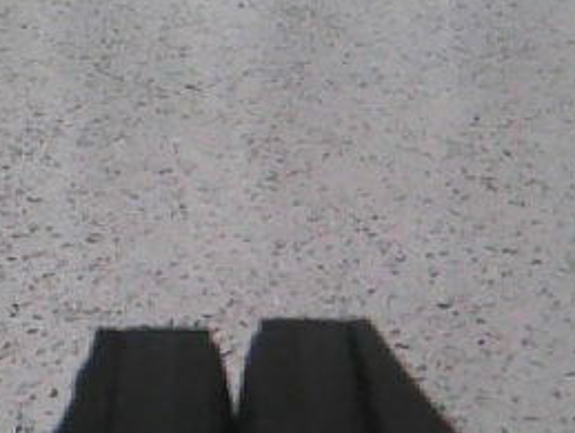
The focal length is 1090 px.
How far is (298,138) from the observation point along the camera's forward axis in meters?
0.324

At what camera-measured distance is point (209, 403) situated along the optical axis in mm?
95

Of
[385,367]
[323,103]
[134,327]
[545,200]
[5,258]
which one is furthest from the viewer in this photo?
[323,103]

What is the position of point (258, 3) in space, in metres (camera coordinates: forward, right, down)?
(0.413, -0.011, -0.081)

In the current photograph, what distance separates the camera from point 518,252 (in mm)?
280

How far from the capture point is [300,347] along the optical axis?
0.105 meters

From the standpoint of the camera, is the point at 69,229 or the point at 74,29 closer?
the point at 69,229

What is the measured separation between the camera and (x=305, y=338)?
10.7cm

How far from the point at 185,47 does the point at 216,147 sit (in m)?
0.071

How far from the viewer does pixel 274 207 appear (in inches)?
11.53

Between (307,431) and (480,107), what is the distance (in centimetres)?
26.3

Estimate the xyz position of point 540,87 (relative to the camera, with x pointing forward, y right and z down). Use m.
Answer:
(0.357, 0.081, -0.042)

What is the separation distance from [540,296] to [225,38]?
0.166 metres

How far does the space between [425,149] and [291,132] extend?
4.0 cm

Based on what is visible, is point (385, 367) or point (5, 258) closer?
point (385, 367)

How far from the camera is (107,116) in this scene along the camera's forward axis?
33.3 cm

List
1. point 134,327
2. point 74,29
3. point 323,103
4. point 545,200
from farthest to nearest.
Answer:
1. point 74,29
2. point 323,103
3. point 545,200
4. point 134,327

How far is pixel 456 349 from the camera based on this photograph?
0.248 metres

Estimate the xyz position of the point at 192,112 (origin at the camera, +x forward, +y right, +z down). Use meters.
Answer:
(0.337, -0.030, -0.032)

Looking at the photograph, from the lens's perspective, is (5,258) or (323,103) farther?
(323,103)

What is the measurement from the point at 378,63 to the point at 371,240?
106 millimetres

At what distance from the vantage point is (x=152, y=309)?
0.256 m

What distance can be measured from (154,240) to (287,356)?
0.178 metres
